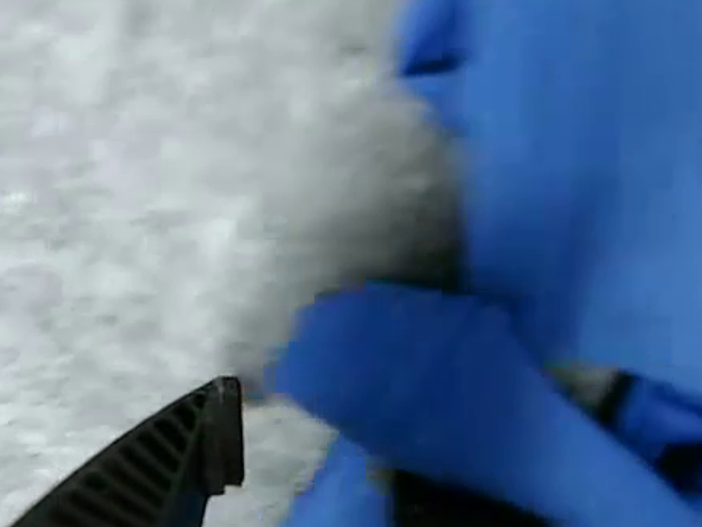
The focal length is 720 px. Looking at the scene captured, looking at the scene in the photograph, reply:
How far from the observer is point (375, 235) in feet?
0.354

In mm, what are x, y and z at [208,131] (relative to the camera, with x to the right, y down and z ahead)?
(-19, -18, 96)

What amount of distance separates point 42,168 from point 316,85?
0.040 metres

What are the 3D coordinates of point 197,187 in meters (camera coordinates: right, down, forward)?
(-0.022, -0.011, 0.101)

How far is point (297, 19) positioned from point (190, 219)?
1.31 inches

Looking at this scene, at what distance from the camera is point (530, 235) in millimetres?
107

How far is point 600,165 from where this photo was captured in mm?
101

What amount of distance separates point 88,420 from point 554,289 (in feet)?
0.282

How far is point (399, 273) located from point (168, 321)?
0.039m

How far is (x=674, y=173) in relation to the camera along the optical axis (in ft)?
0.336

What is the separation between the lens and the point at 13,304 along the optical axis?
4.47 inches

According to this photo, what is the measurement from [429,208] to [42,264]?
60mm

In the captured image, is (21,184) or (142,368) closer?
(21,184)

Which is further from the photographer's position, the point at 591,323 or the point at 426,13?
the point at 591,323

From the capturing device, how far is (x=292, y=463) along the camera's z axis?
0.470 ft

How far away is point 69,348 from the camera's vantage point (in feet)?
0.395

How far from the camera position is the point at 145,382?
0.126 m

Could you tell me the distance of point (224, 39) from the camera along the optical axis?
0.290ft

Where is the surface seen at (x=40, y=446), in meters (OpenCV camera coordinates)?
(-0.061, 0.036, 0.137)

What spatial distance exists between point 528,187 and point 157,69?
0.052 m
